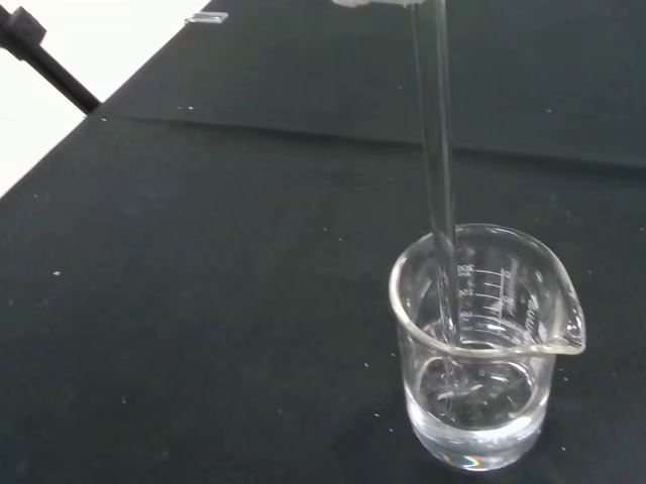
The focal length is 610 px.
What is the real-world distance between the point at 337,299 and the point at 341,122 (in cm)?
18.5

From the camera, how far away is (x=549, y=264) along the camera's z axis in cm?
25.0

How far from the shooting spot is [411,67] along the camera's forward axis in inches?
21.32

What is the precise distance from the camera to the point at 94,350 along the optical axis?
37.2 centimetres

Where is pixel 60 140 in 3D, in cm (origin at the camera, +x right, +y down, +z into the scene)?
(-23.6, -9.1, 55.2)

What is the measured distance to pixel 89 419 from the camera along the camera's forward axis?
1.112 feet

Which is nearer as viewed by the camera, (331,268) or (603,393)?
(603,393)

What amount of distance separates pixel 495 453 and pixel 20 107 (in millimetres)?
534

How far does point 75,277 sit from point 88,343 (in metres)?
0.061

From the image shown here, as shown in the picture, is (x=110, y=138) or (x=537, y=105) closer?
(x=537, y=105)

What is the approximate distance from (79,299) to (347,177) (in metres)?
0.201

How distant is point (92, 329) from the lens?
0.384m

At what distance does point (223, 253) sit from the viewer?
41.4cm

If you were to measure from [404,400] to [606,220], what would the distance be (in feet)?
0.581

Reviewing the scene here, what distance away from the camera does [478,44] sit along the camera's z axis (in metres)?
0.549

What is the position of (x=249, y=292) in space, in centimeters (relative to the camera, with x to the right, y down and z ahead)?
(-4.8, 3.1, 38.6)

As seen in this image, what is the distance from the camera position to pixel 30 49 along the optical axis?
54.8cm

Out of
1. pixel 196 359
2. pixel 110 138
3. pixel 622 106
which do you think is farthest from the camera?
pixel 110 138

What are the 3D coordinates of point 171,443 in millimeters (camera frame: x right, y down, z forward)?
(-80, 104, 322)

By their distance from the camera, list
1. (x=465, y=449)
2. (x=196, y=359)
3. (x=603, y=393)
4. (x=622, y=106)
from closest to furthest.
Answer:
1. (x=465, y=449)
2. (x=603, y=393)
3. (x=196, y=359)
4. (x=622, y=106)

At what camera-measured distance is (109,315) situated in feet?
1.280

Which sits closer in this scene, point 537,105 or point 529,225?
point 529,225

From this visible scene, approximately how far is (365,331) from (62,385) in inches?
6.98
